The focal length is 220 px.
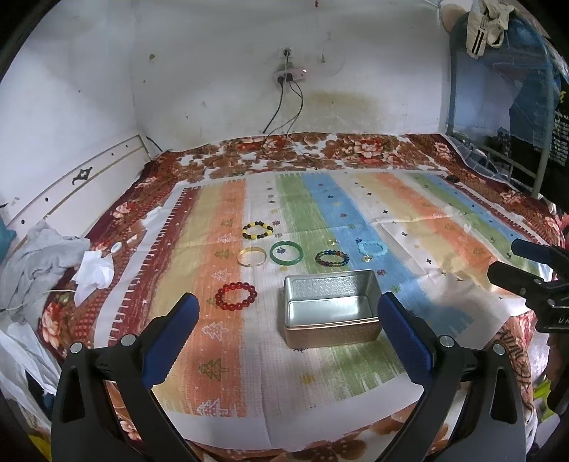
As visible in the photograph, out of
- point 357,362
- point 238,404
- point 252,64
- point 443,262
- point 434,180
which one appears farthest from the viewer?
point 252,64

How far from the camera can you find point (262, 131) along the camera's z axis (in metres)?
1.21

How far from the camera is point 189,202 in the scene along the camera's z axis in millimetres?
730

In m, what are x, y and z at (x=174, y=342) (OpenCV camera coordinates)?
(-0.049, 0.047, 0.078)

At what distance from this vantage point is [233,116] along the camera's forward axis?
1.14 metres

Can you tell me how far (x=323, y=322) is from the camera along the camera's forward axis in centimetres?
33.6

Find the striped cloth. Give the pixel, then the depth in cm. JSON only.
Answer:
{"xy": [409, 213], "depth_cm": 61.6}

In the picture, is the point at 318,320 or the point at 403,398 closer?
the point at 403,398

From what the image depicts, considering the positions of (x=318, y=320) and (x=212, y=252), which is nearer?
(x=318, y=320)

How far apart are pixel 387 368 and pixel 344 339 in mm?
79

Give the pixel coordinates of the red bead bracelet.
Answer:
(235, 296)

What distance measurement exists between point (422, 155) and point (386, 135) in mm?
279

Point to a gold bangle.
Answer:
(251, 257)

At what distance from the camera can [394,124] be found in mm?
1208

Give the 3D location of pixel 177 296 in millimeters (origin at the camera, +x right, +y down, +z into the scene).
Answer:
(-217, 121, 375)

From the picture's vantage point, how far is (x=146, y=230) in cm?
58.2

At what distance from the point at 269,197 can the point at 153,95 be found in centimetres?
111.2

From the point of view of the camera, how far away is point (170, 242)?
1.760 ft

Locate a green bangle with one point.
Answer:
(286,252)

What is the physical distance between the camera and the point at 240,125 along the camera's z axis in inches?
46.19

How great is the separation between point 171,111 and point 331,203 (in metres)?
1.15

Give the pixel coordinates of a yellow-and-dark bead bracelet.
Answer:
[257,230]

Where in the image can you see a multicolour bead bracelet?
[331, 258]
